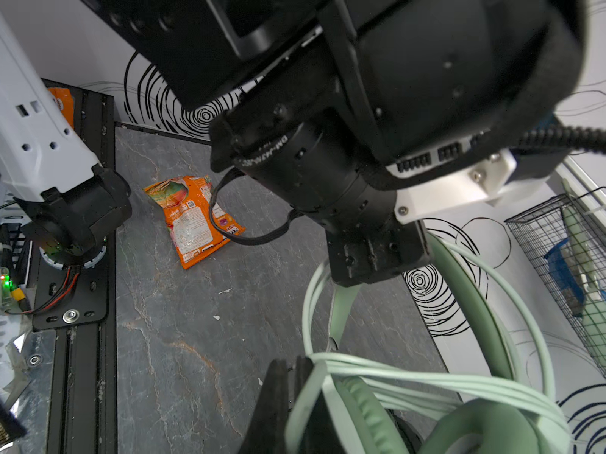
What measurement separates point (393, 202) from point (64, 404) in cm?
39.6

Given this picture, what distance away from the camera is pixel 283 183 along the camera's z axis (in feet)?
0.401

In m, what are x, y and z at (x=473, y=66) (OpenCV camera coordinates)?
(0.050, -0.044, 0.077)

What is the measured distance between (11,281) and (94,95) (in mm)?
356

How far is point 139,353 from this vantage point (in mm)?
328

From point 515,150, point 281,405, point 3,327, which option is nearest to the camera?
point 281,405

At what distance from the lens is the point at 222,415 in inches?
13.77

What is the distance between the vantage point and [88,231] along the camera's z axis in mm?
249

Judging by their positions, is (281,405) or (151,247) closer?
(281,405)

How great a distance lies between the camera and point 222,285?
1.439 feet

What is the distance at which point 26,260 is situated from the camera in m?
0.303

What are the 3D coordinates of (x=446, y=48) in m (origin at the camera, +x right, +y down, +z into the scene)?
(0.042, -0.049, 0.078)

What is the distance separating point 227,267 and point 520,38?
45.2 centimetres

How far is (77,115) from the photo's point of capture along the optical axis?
1.409 feet

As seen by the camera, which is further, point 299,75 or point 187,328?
point 187,328

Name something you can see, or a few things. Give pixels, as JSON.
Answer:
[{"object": "pale cable", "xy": [398, 373]}]

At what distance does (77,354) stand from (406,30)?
422 mm

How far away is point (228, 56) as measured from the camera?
85mm
